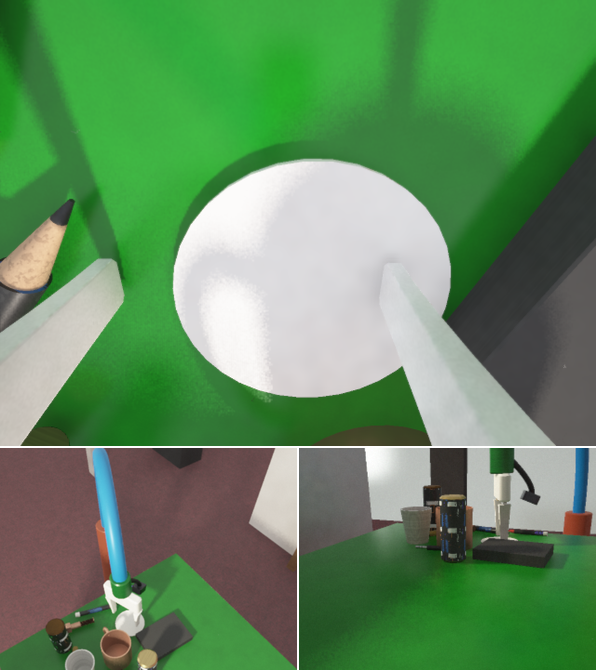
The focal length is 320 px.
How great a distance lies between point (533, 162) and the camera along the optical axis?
0.100m

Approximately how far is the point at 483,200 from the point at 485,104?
0.098 ft

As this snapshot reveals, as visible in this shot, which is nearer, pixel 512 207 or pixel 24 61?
pixel 24 61

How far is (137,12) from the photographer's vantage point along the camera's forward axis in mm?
82

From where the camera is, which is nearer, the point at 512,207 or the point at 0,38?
the point at 0,38

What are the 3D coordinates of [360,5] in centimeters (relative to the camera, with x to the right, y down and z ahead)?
(1.6, -5.7, 8.3)

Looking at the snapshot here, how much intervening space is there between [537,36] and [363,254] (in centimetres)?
7.8

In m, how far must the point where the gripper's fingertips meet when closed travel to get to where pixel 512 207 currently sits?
0.090

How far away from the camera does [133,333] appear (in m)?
0.120

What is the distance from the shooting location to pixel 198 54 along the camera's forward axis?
0.283 feet

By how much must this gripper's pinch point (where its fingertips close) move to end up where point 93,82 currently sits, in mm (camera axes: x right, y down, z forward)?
(-41, -58, -21)

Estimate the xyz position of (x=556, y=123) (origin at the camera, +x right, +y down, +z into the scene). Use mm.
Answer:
(78, -30, 96)

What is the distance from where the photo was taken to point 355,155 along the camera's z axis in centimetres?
9.8

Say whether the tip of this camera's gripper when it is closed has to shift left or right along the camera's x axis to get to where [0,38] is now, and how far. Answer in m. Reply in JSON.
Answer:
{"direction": "left", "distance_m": 0.062}

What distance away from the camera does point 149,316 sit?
4.63 inches

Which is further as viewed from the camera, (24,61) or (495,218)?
(495,218)

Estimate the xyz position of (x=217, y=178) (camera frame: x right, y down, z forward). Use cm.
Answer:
(-2.5, -1.4, 9.9)

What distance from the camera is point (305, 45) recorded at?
0.086 meters

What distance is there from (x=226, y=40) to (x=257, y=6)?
0.011 metres

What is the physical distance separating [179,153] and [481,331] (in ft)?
0.368

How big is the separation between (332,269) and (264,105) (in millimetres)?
56

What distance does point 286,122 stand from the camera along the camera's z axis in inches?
3.68

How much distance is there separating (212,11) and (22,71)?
0.178 ft

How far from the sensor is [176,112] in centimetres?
9.2
